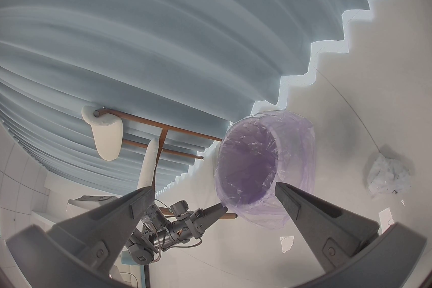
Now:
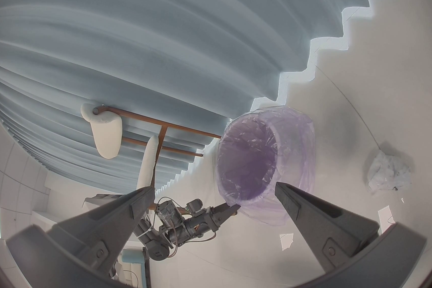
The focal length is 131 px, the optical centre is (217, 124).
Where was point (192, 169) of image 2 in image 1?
[192, 171]
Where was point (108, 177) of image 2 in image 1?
[108, 179]
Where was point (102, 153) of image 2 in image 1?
[102, 155]
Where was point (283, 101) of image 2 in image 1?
[284, 105]
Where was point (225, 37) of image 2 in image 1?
[226, 40]
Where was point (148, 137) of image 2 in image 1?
[148, 140]
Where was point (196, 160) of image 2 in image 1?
[196, 162]
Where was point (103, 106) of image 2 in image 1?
[104, 108]
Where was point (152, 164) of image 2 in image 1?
[152, 166]
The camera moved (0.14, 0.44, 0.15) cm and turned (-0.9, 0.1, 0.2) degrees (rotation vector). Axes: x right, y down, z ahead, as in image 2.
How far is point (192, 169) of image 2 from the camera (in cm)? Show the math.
Same point in image 1: (192, 171)
Lens distortion: small
Corrected for the turn = (192, 171) rotated by (0.9, -0.1, -0.2) degrees = (192, 169)
Disparity in x = 192 - 192 = 0 px, too small to triangulate
Depth by eye ≈ 113.4 cm
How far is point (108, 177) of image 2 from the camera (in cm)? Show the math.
Same point in image 1: (108, 179)
Lens distortion: too large to triangulate
Depth by eye ≈ 133.7 cm
